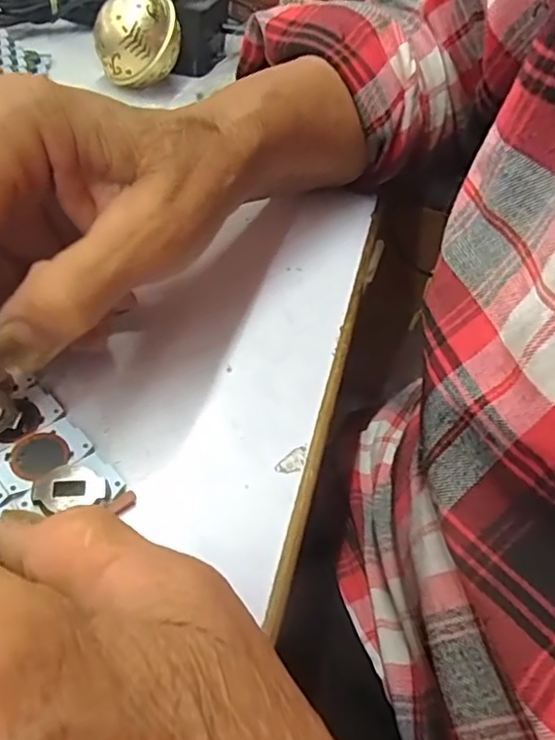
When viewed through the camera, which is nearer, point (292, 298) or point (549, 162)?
point (549, 162)

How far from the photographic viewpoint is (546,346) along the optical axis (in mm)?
196

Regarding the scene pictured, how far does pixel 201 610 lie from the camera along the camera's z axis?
11.5cm

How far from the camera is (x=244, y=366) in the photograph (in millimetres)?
224

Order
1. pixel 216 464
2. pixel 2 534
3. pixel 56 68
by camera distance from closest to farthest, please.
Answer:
pixel 2 534, pixel 216 464, pixel 56 68

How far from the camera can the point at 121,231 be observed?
16.1cm

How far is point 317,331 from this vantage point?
0.25 metres

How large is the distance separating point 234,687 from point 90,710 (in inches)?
1.04

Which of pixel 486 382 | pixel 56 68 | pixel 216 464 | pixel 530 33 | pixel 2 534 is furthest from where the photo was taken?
pixel 56 68

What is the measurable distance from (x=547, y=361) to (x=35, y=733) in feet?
0.57

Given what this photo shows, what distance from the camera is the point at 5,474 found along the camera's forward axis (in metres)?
0.17

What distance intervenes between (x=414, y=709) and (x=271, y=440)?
0.464ft

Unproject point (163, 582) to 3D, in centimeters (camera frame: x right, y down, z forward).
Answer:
(-2.5, 4.5, 12.1)

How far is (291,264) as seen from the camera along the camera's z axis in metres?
0.28

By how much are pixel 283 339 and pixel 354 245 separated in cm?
8.5

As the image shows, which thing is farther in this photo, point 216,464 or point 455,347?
point 455,347

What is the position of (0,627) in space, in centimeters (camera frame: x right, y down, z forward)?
(-4.5, 4.2, 8.8)

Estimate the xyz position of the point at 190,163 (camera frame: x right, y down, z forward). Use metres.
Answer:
(-0.028, -0.064, 0.181)

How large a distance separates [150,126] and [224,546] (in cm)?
12.9

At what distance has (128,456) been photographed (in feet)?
0.61

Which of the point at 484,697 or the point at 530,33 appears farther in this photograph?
the point at 530,33

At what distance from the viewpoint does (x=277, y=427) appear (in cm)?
20.6

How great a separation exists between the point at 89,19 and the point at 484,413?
17.47 inches
